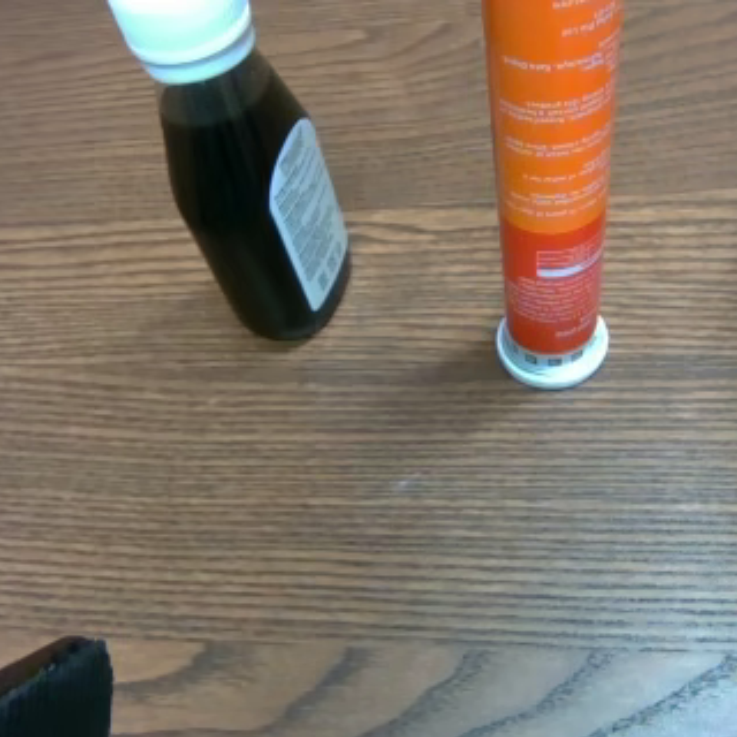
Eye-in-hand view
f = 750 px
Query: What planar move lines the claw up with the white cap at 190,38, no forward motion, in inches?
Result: left by 2.4 inches; up by 3.0 inches
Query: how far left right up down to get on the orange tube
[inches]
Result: right by 0.6 inches; up by 2.9 inches
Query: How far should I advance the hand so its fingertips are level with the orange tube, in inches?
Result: 3.3 inches
